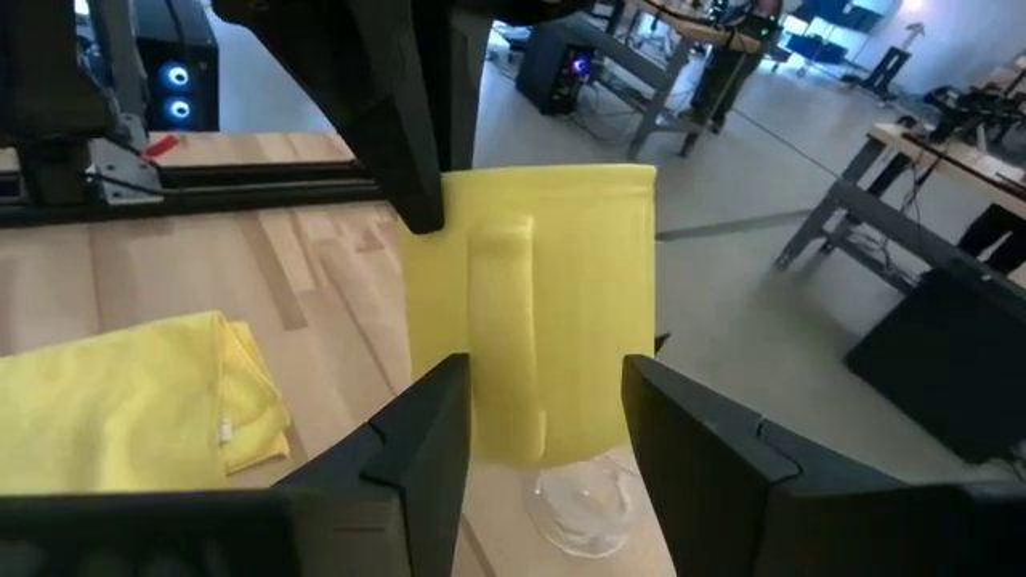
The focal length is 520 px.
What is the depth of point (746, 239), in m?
3.148
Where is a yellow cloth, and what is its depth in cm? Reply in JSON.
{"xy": [125, 399], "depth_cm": 40.3}
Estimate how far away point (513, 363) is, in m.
0.131
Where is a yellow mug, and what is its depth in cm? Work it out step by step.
Position in the image: (533, 278)
Edge pixels: (528, 169), (528, 464)
Span in the image = 464 - 169 = 295 px
Actual span ~ 7.7 cm
Depth = focal length * actual span / span in the image = 520 * 7.7 / 295 = 13.6 cm
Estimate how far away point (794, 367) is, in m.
2.316
